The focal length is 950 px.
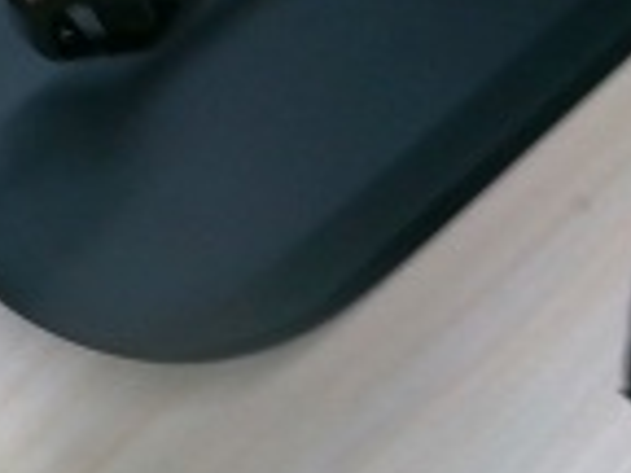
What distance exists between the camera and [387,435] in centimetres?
27.9

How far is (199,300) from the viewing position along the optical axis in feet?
0.870

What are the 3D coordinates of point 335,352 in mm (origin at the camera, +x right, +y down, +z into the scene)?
(5, 33, 276)

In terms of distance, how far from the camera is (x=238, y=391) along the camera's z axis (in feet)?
0.873

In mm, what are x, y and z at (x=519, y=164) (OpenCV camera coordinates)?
(61, -23, 301)

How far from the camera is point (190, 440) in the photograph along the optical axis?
261 millimetres

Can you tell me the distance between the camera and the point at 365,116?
0.286 m

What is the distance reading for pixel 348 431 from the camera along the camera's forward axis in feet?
0.903

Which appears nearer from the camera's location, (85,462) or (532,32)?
(85,462)

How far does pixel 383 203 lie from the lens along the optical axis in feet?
0.935

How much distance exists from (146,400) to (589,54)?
17.6 cm

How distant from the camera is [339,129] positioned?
0.283 metres

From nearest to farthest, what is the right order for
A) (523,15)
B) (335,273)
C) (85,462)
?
(85,462) → (335,273) → (523,15)

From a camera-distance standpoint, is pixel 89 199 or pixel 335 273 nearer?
pixel 89 199

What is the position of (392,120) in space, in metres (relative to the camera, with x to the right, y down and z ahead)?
(0.022, -0.035, 0.288)

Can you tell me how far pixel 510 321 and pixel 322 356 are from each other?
60 mm

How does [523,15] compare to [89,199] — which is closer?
[89,199]

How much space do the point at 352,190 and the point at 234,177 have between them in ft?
0.118

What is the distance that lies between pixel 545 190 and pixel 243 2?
110 mm

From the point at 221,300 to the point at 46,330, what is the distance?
0.049 meters

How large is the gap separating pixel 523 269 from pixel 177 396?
4.41 inches

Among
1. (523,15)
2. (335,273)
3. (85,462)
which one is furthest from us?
(523,15)

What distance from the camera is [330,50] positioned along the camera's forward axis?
28.4 cm
